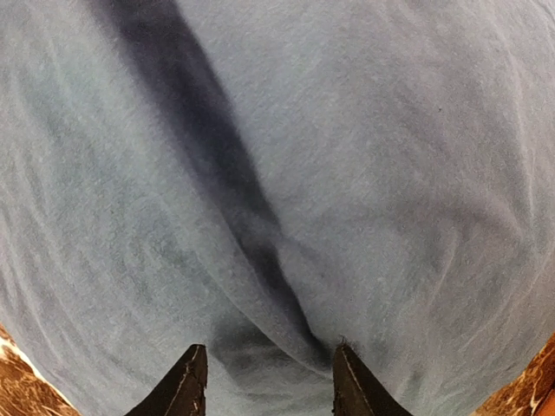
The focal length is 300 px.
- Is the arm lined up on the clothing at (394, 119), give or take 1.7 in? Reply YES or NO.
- NO
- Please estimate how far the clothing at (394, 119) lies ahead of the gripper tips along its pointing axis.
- Roughly 3.3 cm
